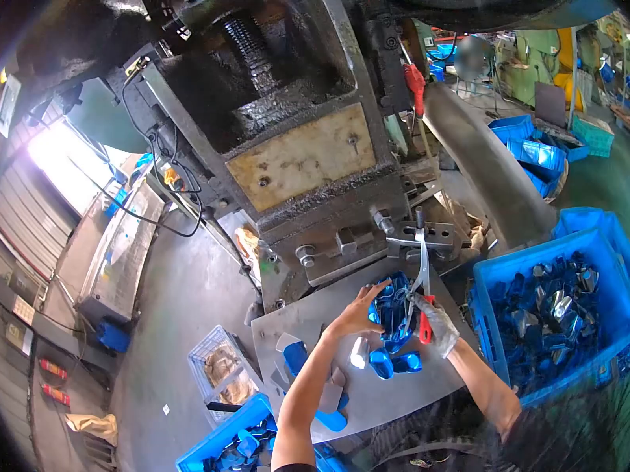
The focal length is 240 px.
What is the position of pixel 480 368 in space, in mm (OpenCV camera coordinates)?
(276, 224, 294)

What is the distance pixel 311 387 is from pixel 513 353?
1.517 feet

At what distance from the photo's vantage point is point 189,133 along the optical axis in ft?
0.854

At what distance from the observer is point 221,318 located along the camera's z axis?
70.23 inches

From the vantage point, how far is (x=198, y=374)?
1341mm

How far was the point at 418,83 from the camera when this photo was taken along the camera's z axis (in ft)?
1.176

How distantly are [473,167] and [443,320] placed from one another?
132.9 cm

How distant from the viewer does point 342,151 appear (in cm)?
33.5

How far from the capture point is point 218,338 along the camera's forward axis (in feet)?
4.979

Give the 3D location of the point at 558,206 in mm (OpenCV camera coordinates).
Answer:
(1740, -241, 1072)

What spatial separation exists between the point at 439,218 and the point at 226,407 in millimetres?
935

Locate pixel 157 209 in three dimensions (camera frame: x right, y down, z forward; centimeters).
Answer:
(-257.7, -45.8, 336.4)

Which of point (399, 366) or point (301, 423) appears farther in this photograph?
point (399, 366)

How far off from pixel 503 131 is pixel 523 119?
0.281 m

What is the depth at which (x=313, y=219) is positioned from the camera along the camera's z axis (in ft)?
1.271

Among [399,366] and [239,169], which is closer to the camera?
[239,169]

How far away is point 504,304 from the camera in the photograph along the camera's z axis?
0.457 meters

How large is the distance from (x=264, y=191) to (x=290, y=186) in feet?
0.130

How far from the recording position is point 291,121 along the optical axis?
0.289m

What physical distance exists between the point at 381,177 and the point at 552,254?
1.773ft
